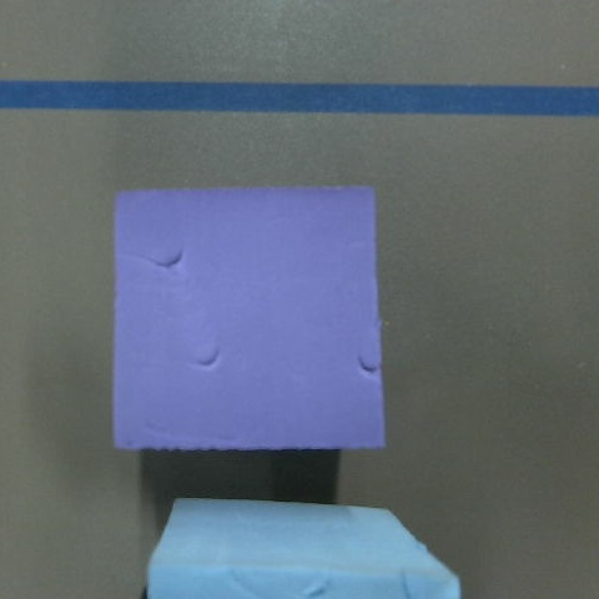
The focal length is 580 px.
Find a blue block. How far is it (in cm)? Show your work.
Position in the image: (303, 554)
Endpoints: (155, 549), (427, 549)
Apparent size = 427 − 155 = 272 px
Physical size ≈ 6.3 cm
Distance from the camera = focal length × physical size ÷ apparent size = 580 × 6.3 ÷ 272 = 13.4 cm
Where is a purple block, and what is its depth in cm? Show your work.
Position in the image: (248, 320)
Endpoints: (115, 318), (378, 318)
Apparent size = 378 − 115 = 263 px
Physical size ≈ 6.0 cm
Distance from the camera = focal length × physical size ÷ apparent size = 580 × 6.0 ÷ 263 = 13.2 cm
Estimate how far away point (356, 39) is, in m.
0.195
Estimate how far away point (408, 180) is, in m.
0.191
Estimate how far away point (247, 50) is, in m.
0.196
